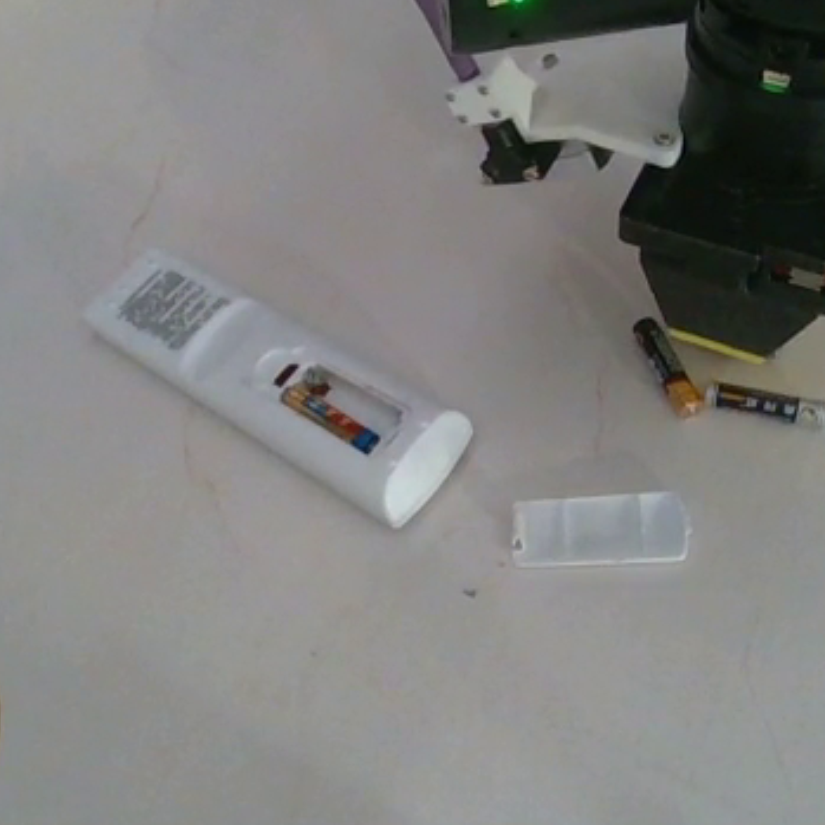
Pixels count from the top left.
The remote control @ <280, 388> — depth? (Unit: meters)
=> Around 0.360 m
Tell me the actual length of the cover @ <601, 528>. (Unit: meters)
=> Around 0.061 m
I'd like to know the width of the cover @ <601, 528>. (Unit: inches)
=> Around 1.0 in
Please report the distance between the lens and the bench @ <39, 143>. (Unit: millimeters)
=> Around 506 mm
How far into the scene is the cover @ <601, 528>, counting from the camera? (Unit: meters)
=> Around 0.325 m
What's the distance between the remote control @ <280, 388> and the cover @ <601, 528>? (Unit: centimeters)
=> Around 13.2 cm
